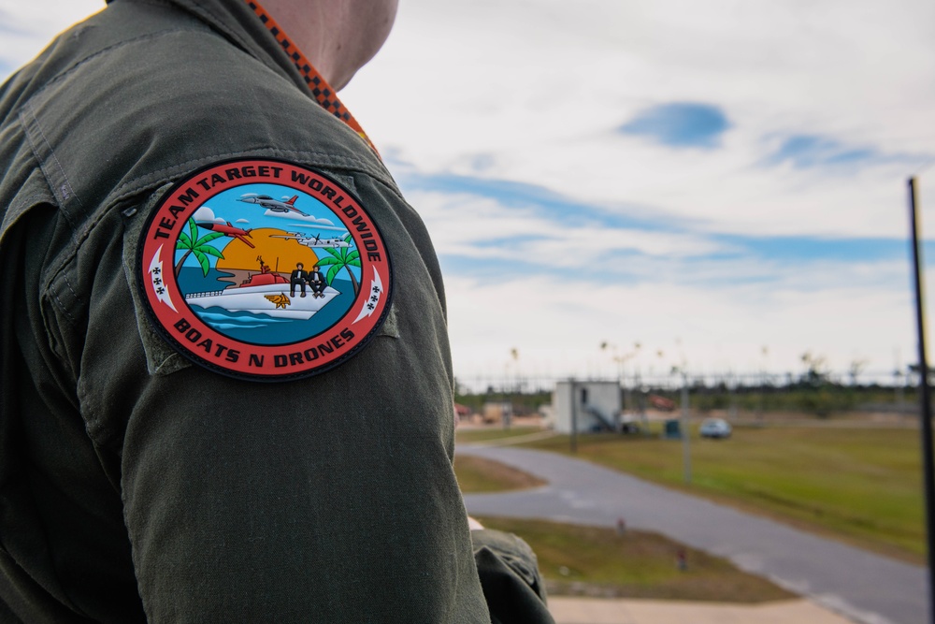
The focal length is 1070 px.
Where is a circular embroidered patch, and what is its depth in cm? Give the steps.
Pixel: (264, 269)
Opposite edges: (140, 243), (389, 297)
Span in the image = √((389 − 140)² + (297 − 243)²) = 255 px
Real span ≈ 9.0 cm
Depth = focal length × real span ÷ span in the image = 1070 × 9.0 ÷ 255 = 37.8 cm
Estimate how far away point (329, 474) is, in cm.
35.4
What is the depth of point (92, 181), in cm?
39.8
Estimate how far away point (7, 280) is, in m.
0.404
